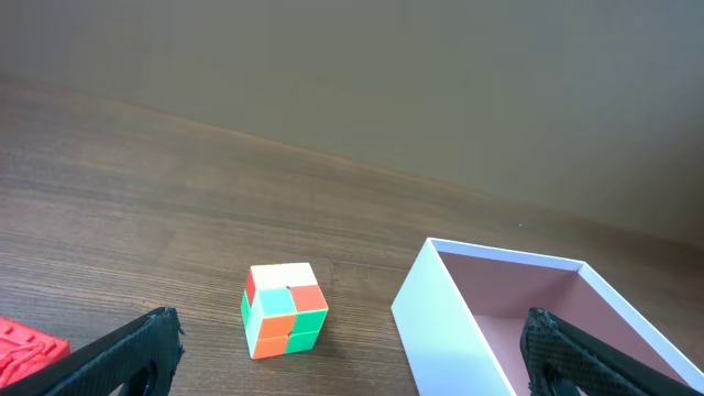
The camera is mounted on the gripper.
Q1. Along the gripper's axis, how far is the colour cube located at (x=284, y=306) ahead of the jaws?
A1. 12.2 centimeters

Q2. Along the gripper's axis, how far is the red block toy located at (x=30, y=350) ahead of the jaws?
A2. 4.4 centimeters

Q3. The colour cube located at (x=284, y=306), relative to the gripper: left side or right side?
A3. left

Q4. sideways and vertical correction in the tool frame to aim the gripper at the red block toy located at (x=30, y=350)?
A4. left by 14.7 centimeters, down by 6.1 centimeters

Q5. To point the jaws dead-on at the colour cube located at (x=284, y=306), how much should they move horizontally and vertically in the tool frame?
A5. left by 4.8 centimeters, down by 10.7 centimeters

